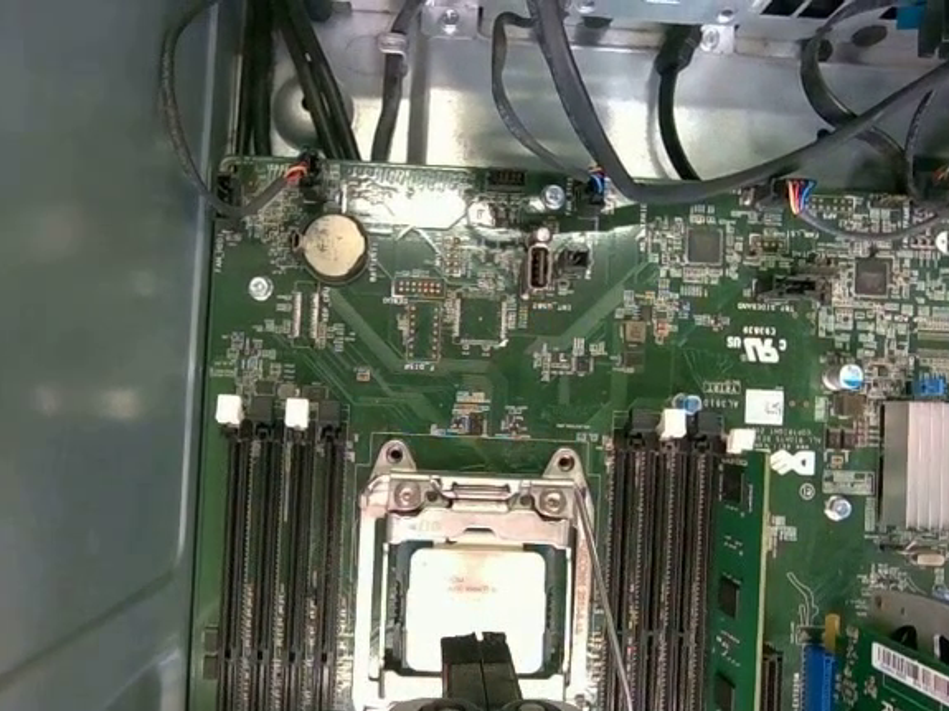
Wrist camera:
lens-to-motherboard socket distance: 20.8cm.
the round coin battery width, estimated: 2.3cm.
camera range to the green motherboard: 21.5cm.
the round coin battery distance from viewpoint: 20.9cm.
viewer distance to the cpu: 20.4cm.
